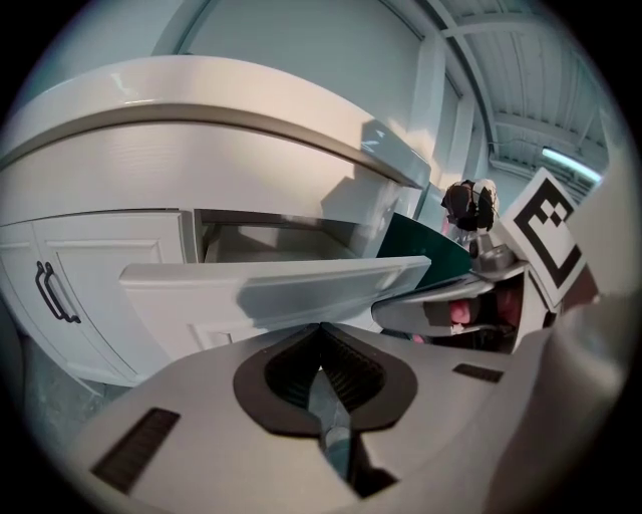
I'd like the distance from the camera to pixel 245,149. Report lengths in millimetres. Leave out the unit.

128

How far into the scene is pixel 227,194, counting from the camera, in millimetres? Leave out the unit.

140

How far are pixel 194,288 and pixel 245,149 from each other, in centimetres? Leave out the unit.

13.9

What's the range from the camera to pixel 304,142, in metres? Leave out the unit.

0.151

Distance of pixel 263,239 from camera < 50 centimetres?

Yes

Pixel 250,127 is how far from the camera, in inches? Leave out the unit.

4.7

